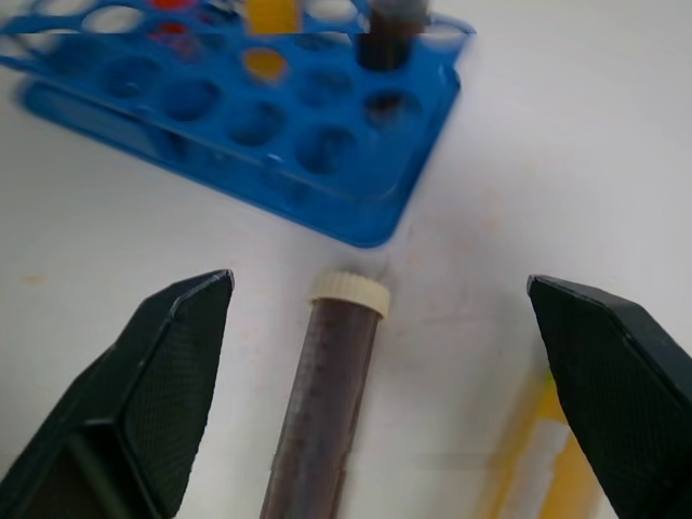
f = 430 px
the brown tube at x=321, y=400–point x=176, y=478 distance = 101 mm
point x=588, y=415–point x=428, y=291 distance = 133 mm
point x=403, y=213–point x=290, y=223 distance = 61 mm
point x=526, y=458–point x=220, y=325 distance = 135 mm
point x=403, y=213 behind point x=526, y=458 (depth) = 65 mm
